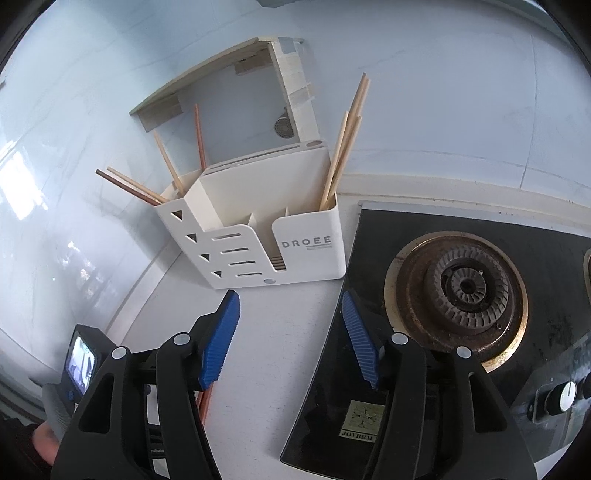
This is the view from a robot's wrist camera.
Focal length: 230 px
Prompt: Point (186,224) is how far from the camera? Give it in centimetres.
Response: 24.8 centimetres.

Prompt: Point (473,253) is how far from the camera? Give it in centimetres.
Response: 23.2 centimetres.

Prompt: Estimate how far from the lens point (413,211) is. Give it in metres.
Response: 0.355 metres.

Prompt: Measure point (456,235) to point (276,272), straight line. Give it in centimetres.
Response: 27.4 centimetres.

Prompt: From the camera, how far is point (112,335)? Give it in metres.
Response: 0.290 metres.

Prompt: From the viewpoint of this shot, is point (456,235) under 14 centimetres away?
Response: No.

